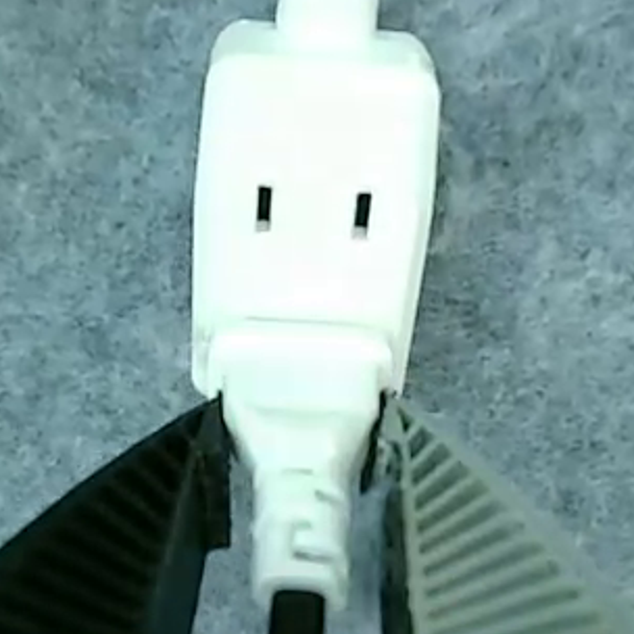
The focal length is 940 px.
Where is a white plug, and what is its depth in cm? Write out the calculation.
Pixel: (320, 105)
Edges: (194, 277), (419, 296)
Span in the image = √((419 - 194)² + (296 - 277)²) = 226 px
True span ≈ 3.3 cm
Distance from the camera = focal length × true span / span in the image = 940 × 3.3 / 226 = 13.7 cm
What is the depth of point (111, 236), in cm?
17.7
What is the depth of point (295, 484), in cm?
12.1
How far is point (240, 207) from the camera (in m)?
0.132
